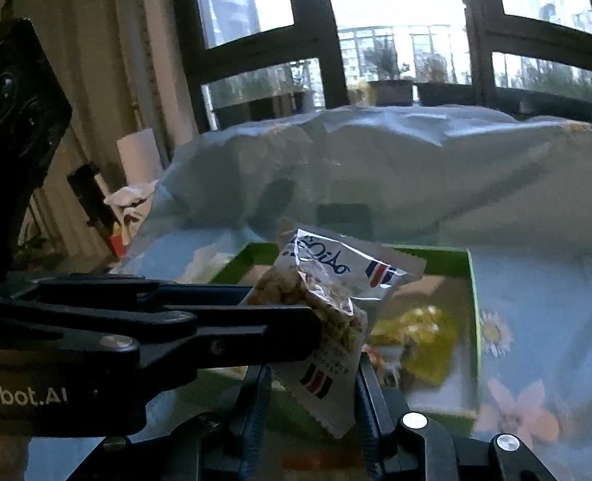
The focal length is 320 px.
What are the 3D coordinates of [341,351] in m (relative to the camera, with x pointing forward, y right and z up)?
(0.103, 0.016, -0.038)

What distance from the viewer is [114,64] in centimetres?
111.4

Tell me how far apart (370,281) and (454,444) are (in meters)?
0.08

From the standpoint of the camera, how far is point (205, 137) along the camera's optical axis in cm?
77.7

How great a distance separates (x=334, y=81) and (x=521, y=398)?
122.3cm

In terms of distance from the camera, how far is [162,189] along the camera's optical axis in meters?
0.77

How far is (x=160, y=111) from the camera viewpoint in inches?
50.43

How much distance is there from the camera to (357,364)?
0.328 feet

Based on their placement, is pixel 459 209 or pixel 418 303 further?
pixel 459 209

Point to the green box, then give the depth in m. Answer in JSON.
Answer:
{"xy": [473, 318], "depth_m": 0.223}

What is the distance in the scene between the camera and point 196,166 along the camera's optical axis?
29.67 inches

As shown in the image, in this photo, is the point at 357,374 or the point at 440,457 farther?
the point at 357,374

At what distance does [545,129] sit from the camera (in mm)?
397

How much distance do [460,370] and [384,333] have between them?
0.08 meters

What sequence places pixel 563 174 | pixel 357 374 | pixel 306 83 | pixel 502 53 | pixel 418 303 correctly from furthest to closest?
pixel 306 83, pixel 502 53, pixel 563 174, pixel 418 303, pixel 357 374

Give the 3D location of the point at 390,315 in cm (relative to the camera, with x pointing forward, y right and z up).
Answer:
(33.6, 10.6, -8.2)

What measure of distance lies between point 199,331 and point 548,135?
59.5cm

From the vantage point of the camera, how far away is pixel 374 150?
0.55m
